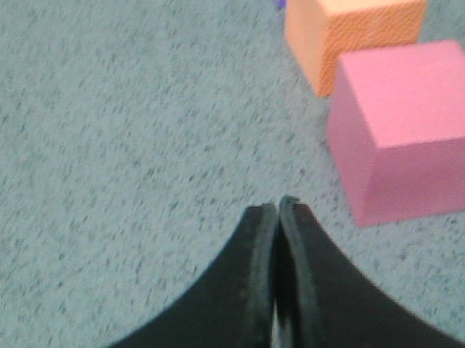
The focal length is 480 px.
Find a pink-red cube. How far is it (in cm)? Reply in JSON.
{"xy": [419, 129], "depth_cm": 19.8}
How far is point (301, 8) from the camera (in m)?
0.289
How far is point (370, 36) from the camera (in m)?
0.270
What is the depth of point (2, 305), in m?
0.207
